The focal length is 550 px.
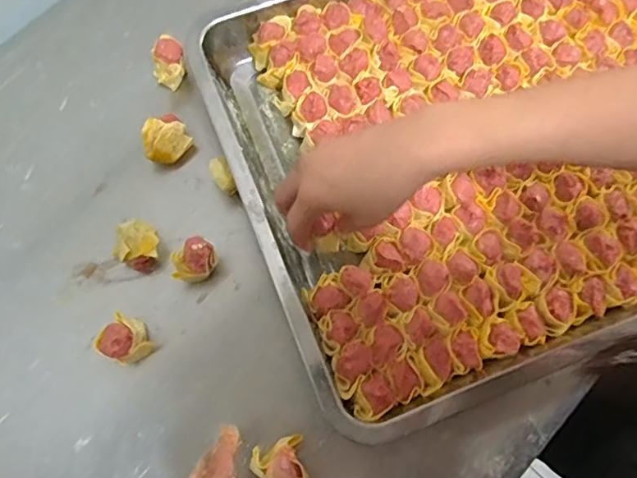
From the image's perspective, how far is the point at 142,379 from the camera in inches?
17.94

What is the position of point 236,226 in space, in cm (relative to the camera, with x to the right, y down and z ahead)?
(-7.5, -1.2, 49.5)

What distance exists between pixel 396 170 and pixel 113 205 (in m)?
0.275

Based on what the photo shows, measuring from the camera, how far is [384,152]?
0.347m

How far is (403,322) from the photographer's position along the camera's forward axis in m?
0.434

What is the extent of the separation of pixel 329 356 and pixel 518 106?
0.226 metres

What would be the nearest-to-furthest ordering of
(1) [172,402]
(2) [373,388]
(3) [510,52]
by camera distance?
(2) [373,388] → (1) [172,402] → (3) [510,52]

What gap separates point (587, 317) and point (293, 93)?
0.308 meters

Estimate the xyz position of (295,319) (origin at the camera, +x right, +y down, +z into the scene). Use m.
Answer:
(-0.018, 0.062, 0.425)

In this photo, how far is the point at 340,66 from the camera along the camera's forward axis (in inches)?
19.40

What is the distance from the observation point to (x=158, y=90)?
20.42 inches

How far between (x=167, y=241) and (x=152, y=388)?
0.125m

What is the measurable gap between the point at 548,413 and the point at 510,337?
2.95 inches

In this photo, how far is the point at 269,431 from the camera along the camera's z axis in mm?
448

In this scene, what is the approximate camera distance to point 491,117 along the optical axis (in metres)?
0.332

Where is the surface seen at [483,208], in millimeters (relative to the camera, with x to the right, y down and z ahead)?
(139, -26, 464)

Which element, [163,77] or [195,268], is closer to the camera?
[195,268]

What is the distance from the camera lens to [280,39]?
0.487m

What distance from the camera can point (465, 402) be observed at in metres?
0.419

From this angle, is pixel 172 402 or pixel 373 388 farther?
pixel 172 402

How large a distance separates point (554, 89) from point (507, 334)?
0.196m

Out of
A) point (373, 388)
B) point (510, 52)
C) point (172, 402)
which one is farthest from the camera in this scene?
point (510, 52)

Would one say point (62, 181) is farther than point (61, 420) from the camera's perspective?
Yes
